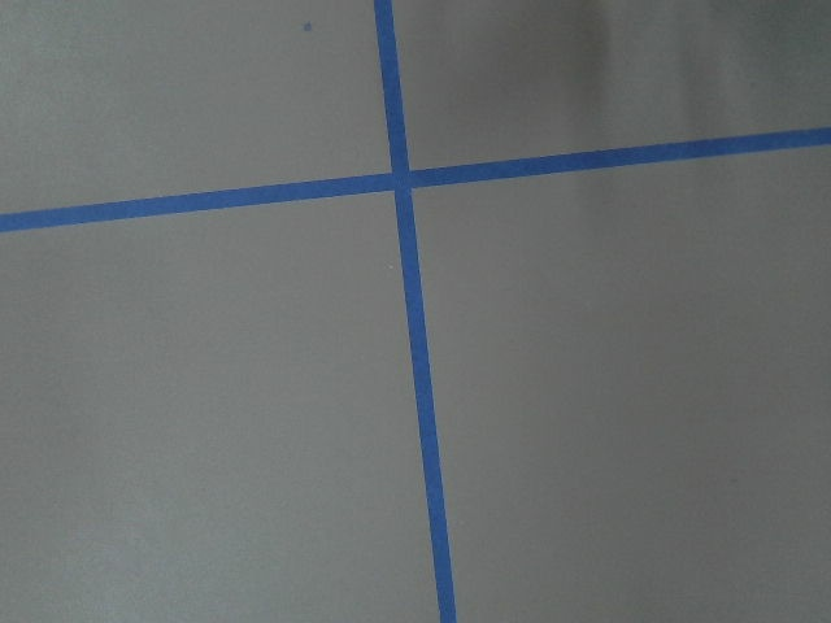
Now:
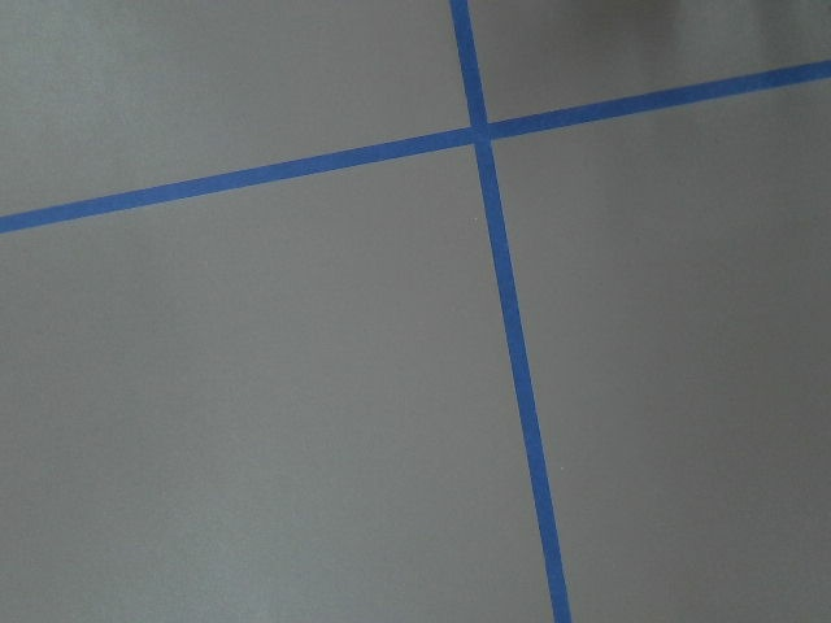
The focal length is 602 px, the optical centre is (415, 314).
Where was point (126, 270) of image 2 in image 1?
[21, 295]
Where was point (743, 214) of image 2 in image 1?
[655, 282]
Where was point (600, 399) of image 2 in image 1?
[504, 455]
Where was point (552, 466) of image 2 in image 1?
[453, 520]
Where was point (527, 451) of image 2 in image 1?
[429, 503]
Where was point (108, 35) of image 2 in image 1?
[13, 44]
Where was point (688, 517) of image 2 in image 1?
[583, 576]
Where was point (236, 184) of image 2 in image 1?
[144, 213]
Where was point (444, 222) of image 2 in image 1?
[359, 268]
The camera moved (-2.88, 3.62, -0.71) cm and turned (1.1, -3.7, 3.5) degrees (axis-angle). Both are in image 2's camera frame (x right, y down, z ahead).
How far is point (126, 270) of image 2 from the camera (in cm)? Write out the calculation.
In image 1: (21, 295)
Lens distortion: small
With the camera's turn undone = (21, 295) rotated by (-1.1, 3.7, -3.5) degrees = (74, 329)
Disparity in y = 329 - 270 = 59 px
Pixels from centre = 329 - 314 = 15 px
Depth = (focal length * move down - pixels from centre * move ahead) / disparity = (602 * 3.62 - 15 * (-0.71)) / 59 = (2179.24 - (-10.65)) / 59 = 2189.89 / 59 = 37.1 cm
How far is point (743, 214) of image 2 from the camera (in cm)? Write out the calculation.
In image 1: (655, 282)
Lens distortion: small
With the camera's turn undone = (655, 282) rotated by (-1.1, 3.7, -3.5) degrees = (699, 277)
Disparity in y = 277 - 214 = 63 px
Pixels from centre = 277 - 314 = -37 px
Depth = (focal length * move down - pixels from centre * move ahead) / disparity = (602 * 3.62 - (-37) * (-0.71)) / 63 = (2179.24 - 26.27) / 63 = 2152.97 / 63 = 34.2 cm
